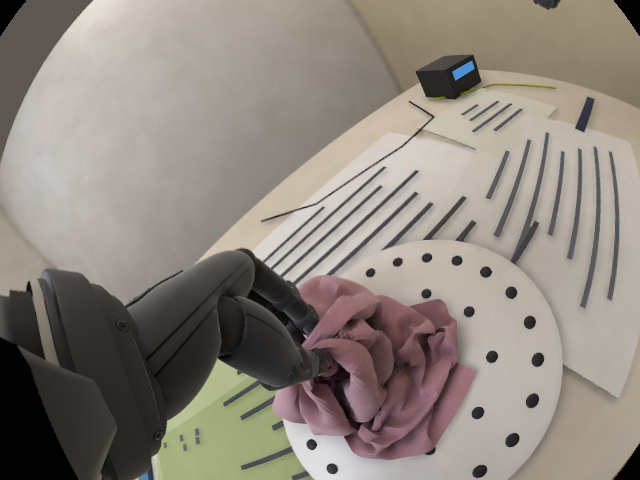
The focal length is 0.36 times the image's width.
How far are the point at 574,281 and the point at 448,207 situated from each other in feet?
0.74

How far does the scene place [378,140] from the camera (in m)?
0.57

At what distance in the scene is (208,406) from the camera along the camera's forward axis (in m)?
0.33

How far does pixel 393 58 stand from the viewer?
3.996 feet

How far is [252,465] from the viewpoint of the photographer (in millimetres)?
209

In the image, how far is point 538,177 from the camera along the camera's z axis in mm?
235

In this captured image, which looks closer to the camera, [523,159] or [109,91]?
[523,159]

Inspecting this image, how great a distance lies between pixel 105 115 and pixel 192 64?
0.66 metres

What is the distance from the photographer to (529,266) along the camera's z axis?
0.639 feet

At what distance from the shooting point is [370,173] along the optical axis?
0.49 meters

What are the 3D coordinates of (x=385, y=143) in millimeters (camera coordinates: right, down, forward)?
(170, -251, 542)

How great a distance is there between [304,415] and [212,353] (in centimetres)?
18.0

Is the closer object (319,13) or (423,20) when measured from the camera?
(423,20)

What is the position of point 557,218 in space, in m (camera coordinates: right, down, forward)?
(0.328, -0.030, 0.192)

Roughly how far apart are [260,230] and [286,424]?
496mm

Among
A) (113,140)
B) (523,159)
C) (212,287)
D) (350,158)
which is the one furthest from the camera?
(113,140)

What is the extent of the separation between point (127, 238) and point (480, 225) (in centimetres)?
194.9

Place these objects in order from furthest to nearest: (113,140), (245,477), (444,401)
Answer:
(113,140) > (245,477) > (444,401)

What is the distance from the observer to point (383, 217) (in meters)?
0.39

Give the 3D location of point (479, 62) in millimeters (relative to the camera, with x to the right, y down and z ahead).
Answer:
(817, -909, 711)

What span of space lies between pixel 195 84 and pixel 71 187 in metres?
1.18

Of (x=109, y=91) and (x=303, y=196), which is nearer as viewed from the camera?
(x=303, y=196)

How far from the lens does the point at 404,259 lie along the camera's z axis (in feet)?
0.99
